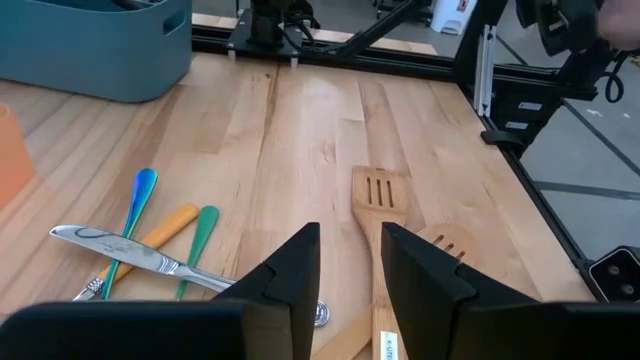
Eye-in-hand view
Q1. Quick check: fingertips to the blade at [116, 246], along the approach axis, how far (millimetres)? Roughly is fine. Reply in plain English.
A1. Estimated 127 mm.

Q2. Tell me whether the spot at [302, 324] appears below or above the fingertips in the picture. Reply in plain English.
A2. The spot at [302, 324] appears below the fingertips in the picture.

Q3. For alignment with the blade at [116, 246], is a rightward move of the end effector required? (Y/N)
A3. N

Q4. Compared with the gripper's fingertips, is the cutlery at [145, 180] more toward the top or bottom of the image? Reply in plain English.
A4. The cutlery at [145, 180] is closer to the top edge than the gripper's fingertips.

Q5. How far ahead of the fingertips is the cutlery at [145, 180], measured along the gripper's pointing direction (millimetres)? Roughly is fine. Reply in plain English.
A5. About 190 mm.

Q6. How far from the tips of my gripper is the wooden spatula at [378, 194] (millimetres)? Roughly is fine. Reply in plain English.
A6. Around 258 mm, I'd say.

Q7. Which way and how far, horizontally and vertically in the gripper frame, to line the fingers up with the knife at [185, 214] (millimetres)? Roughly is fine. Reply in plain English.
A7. Aligning the claw with the knife at [185, 214] in the tool frame takes 138 mm left and 74 mm down.

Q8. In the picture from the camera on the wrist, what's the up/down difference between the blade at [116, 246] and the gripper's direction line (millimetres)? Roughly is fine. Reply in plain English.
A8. Go 80 mm down.

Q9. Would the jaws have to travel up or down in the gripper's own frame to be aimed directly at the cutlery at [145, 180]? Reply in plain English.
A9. In the tool frame, the vertical direction toward the cutlery at [145, 180] is down.

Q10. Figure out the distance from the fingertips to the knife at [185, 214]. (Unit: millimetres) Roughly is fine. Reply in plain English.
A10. 235 mm.

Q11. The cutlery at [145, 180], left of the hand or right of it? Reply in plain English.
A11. Easy: left.

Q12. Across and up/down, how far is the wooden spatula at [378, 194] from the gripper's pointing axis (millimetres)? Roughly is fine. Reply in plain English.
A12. It's 51 mm right and 80 mm down in the gripper's frame.

